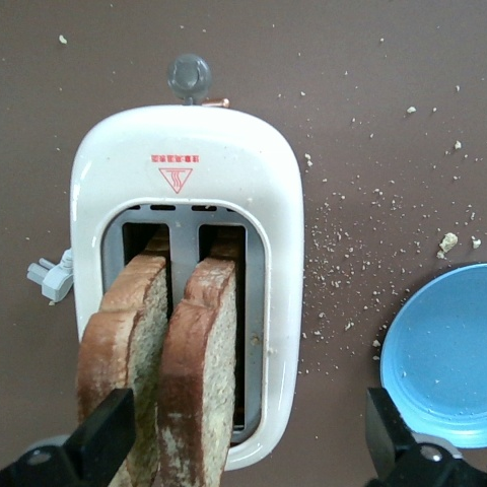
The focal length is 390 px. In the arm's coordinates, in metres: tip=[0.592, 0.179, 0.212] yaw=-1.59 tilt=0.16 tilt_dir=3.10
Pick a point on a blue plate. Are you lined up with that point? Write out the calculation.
Blue plate: at (481, 355)
Where the gripper would land: (258, 332)
Offset right in the image ≈ 0.217 m
Offset up in the image ≈ -0.110 m
Image right, in the arm's axes = (cos(yaw), sin(yaw)) = (cos(-1.59), sin(-1.59)) = (-0.019, -1.000)
Image up, in the arm's axes = (-sin(yaw), cos(yaw)) = (1.000, -0.019)
Move = offset right · image right + offset up · image up = 0.217 · (-0.019, -1.000) + (-0.110) · (1.000, -0.019) = (-0.114, -0.215) m
Target = tip + move = (0.592, 0.179) + (-0.114, -0.215) = (0.478, -0.036) m
Distance to move = √((-0.114)² + (-0.215)²) = 0.243 m
Lined up (within 0.02 m)? 0.243 ≥ 0.02, so no
